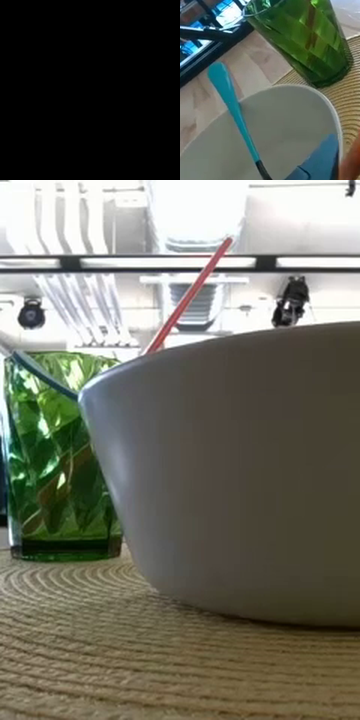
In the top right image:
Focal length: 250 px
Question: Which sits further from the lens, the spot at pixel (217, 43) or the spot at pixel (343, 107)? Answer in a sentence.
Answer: When the spot at pixel (343, 107) and the spot at pixel (217, 43) are compared by camera distance, the farther is the spot at pixel (217, 43).

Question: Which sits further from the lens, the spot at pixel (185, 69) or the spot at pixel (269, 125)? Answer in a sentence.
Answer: When the spot at pixel (269, 125) and the spot at pixel (185, 69) are compared by camera distance, the farther is the spot at pixel (185, 69).

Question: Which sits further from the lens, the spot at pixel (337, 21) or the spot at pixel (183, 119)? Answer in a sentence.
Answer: When the spot at pixel (183, 119) and the spot at pixel (337, 21) are compared by camera distance, the farther is the spot at pixel (183, 119).

